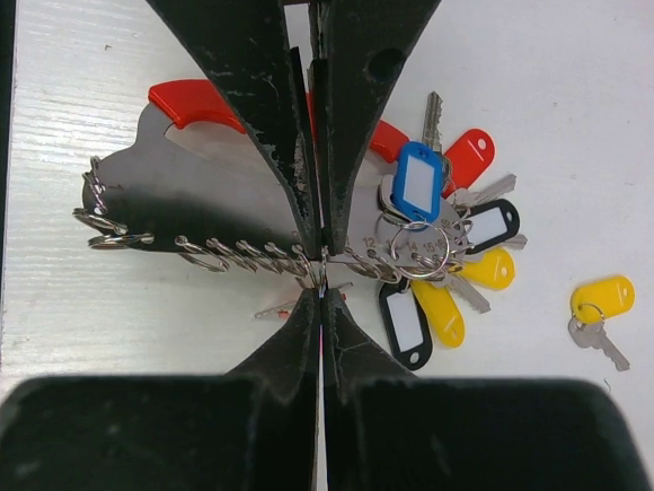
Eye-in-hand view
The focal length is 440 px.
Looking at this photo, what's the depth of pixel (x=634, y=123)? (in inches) 10.6 inches from the camera.
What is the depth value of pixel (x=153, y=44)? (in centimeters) 18.6 centimeters from the camera.
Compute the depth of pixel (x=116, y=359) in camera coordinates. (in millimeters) 177 millimeters or so.
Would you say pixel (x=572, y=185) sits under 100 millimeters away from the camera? No.
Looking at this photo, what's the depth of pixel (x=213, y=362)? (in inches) That's 7.4 inches.
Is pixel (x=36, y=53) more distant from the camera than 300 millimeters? No.
